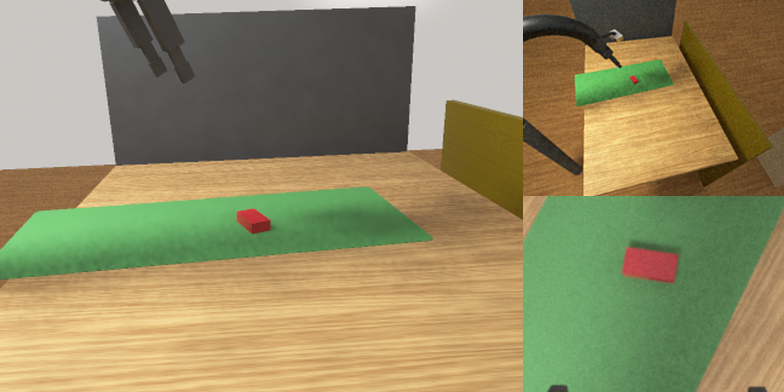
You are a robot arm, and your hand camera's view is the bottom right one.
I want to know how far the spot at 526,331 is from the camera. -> 385 mm
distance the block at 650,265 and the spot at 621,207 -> 90 mm
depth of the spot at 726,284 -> 379 mm
